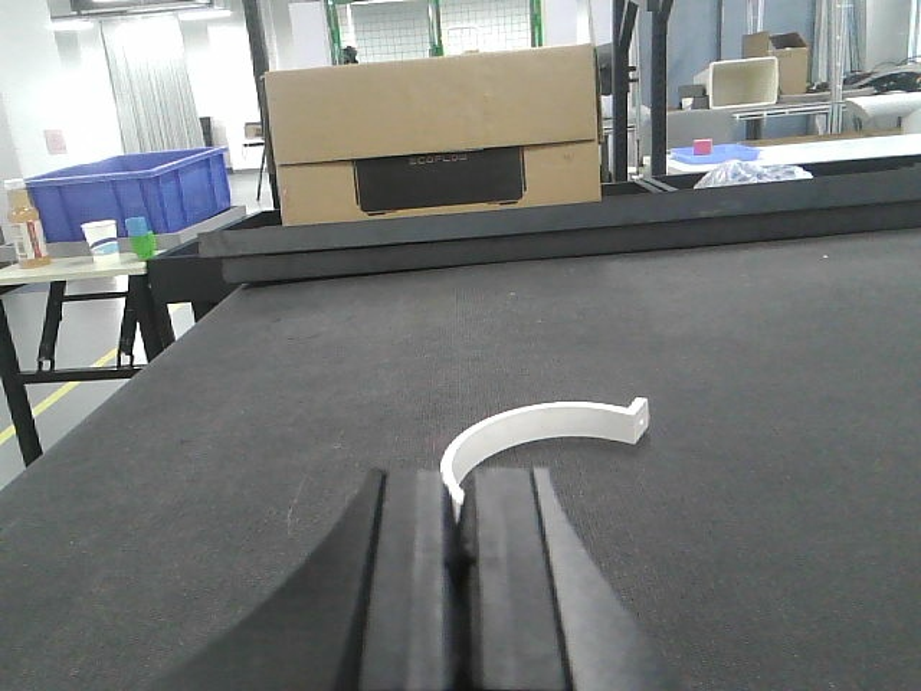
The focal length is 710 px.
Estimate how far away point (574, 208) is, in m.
1.00
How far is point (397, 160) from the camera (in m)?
1.02
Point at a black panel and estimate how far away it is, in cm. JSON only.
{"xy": [435, 180], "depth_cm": 102.8}
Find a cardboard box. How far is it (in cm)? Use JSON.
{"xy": [432, 100], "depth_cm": 99.9}
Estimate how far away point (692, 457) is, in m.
0.46
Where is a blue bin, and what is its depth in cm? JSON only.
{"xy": [121, 186], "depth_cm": 161.3}
